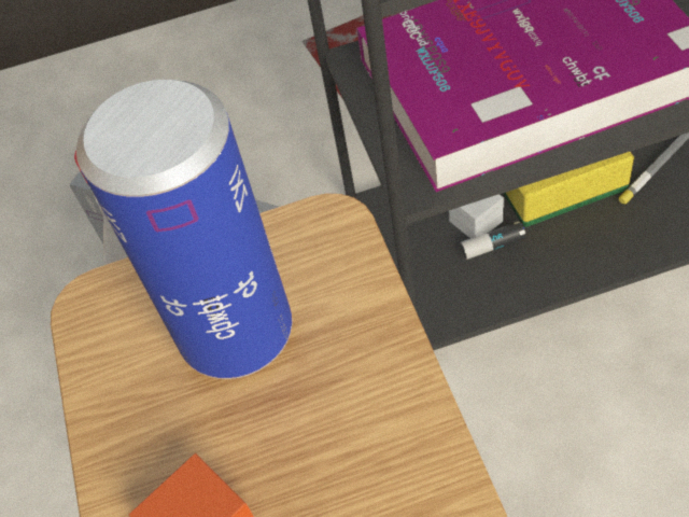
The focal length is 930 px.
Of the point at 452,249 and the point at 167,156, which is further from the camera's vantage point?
the point at 452,249

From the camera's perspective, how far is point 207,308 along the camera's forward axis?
1.169 ft

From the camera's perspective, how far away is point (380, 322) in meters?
0.413

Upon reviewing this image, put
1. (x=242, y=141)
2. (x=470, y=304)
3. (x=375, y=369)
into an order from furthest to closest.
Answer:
(x=242, y=141) > (x=470, y=304) > (x=375, y=369)

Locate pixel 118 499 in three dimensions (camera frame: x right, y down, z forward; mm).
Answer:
(-93, 99, 380)

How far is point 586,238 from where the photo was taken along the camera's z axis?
2.388 feet

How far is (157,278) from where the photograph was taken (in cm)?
34.2

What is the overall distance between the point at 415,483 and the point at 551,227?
411mm

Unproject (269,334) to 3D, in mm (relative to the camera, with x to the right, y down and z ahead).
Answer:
(-32, 32, 390)

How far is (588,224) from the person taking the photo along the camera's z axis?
2.413 ft

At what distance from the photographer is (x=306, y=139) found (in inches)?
33.06

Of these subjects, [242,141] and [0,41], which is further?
[0,41]

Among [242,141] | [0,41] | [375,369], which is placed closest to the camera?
[375,369]

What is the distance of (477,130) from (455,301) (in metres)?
0.192

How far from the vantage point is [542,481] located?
0.627 meters

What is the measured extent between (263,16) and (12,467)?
0.507 meters

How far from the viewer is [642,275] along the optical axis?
703 millimetres

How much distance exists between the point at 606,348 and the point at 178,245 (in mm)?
441

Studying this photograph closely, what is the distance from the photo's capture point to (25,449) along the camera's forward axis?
69.2 centimetres

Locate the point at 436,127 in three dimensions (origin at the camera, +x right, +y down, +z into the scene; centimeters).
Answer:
(5.5, -7.9, 55.8)

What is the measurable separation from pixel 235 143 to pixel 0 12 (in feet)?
3.284

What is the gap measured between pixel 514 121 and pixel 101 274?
10.16 inches
